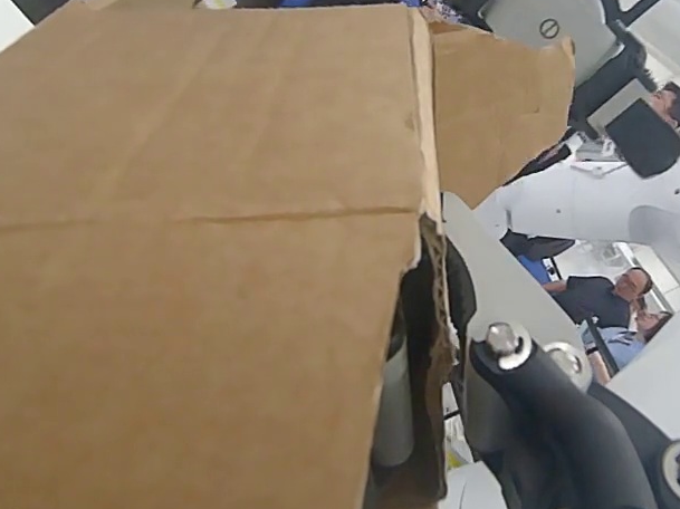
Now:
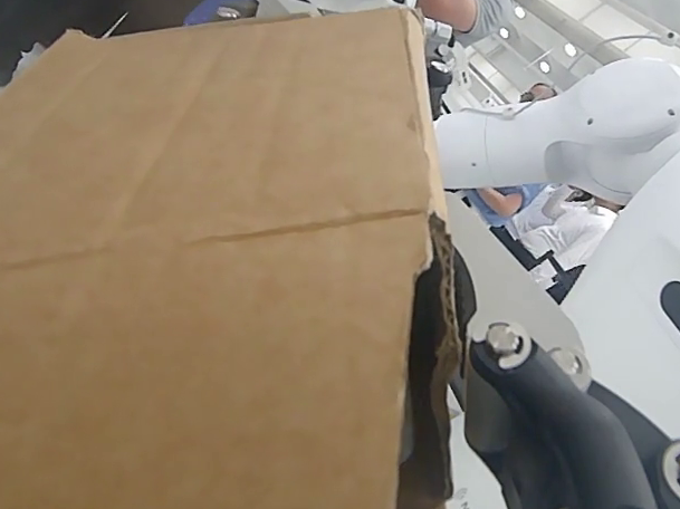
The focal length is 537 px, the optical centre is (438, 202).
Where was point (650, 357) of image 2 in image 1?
out of view
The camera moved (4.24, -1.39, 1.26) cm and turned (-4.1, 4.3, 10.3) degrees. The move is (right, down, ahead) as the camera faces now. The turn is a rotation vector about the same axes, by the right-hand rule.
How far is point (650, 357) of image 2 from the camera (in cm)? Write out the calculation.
In image 1: out of view, so can't triangulate
Depth ≈ 33.6 cm
